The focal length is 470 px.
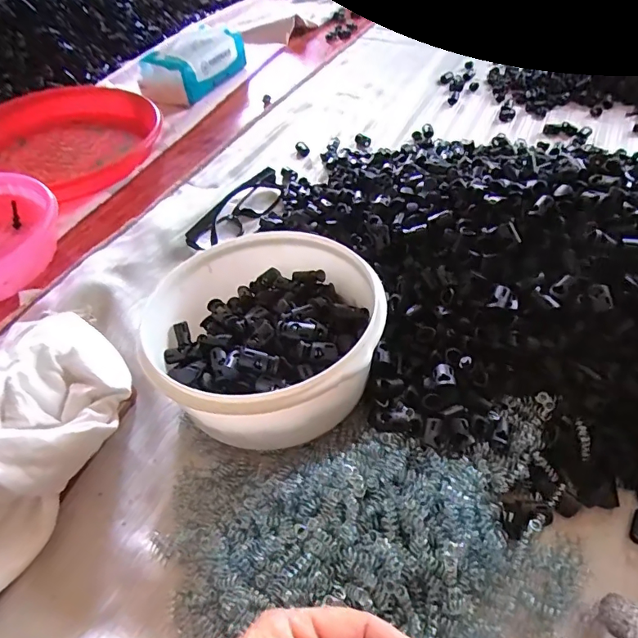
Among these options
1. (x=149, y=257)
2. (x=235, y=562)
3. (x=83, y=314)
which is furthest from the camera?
(x=149, y=257)

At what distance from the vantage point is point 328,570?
0.259 meters

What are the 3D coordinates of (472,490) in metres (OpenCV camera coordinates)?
(0.089, 0.100, 0.271)

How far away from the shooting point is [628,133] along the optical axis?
0.575 metres

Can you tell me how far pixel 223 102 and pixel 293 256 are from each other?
18.42 inches

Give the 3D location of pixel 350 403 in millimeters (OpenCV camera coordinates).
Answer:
(21, 57, 313)

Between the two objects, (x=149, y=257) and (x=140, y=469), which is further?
(x=149, y=257)

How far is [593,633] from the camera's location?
0.254 m

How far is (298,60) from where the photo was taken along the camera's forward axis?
0.796 metres

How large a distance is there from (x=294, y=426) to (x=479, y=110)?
1.793 ft

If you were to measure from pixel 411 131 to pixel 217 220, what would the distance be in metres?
0.296

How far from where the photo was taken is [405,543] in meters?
0.261

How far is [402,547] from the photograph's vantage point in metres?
0.260

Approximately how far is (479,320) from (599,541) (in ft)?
0.495

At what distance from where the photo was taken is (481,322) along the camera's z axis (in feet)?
1.037

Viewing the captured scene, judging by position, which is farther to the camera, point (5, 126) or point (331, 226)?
point (5, 126)

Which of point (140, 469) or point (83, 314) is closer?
point (140, 469)

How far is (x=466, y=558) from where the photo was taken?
0.853 ft

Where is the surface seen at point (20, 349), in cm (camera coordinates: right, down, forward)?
(-20.5, 2.1, 32.1)

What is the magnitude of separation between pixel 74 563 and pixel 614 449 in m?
0.344

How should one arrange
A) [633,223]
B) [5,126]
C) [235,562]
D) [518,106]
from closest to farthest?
[235,562] < [633,223] < [518,106] < [5,126]

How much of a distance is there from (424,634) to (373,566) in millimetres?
41

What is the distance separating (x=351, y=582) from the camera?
10.03 inches
